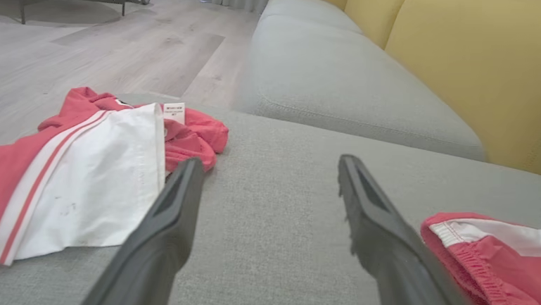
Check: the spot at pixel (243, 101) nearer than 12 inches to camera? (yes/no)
No
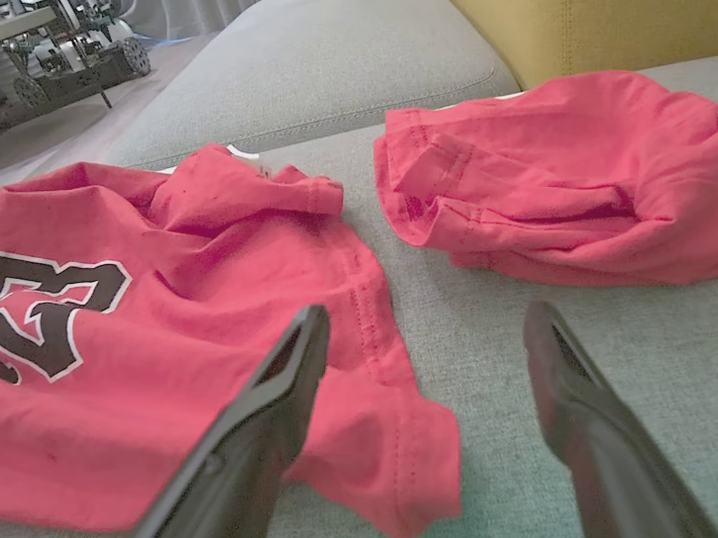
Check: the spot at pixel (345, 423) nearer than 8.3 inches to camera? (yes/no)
Yes
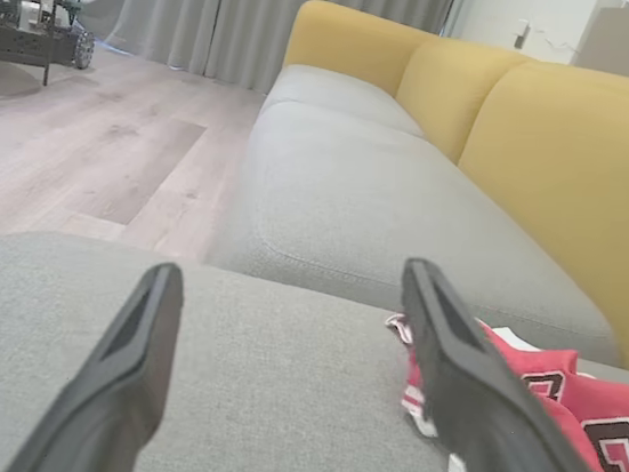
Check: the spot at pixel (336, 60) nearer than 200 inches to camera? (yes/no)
Yes
